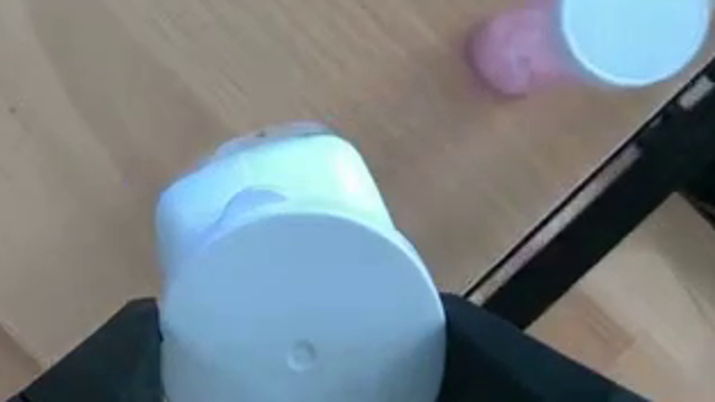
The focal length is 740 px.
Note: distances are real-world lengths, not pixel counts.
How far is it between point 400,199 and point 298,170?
0.088 m

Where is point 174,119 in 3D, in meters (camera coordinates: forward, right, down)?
(0.189, -0.048, -0.021)

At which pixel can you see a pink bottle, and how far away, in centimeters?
(599, 19), 13.9 centimeters

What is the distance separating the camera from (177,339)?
95 mm

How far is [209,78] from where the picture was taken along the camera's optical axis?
0.190m

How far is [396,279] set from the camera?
0.098 meters

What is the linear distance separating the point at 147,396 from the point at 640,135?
164mm

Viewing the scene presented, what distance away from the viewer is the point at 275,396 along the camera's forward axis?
0.320 ft

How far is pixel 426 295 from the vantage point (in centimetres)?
9.9

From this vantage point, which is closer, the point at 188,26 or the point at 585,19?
the point at 585,19

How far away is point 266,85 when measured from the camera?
19.3 centimetres

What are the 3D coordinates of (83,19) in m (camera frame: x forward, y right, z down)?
(0.184, -0.071, -0.047)

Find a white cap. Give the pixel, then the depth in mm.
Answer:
(298, 327), 97 mm

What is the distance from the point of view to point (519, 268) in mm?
177

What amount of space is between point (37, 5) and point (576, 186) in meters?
0.149

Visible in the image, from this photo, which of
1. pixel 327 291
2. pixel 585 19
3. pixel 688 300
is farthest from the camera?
pixel 688 300

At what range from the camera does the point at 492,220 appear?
0.667 feet

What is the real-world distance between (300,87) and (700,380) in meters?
0.280

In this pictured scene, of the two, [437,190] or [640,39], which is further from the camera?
[437,190]
